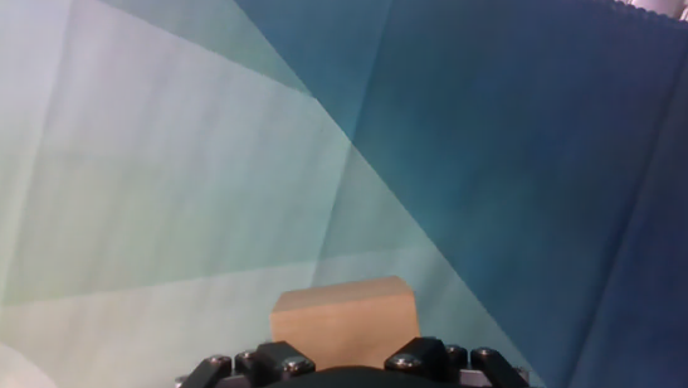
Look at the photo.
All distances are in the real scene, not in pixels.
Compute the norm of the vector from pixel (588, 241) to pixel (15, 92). 16.3 inches
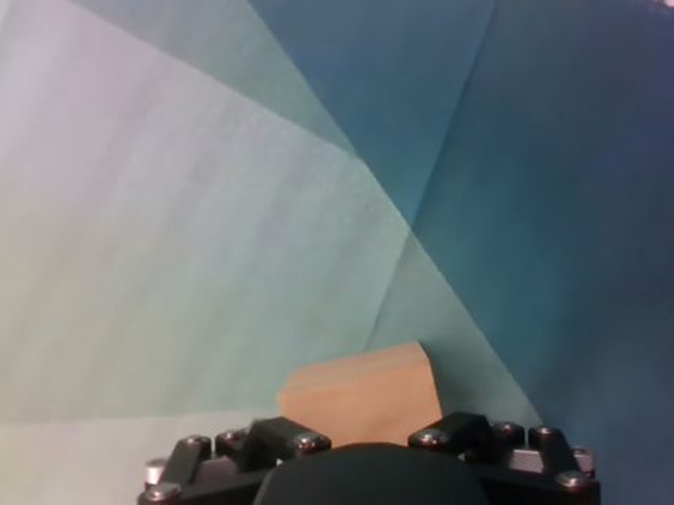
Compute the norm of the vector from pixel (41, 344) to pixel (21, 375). 0.7 inches
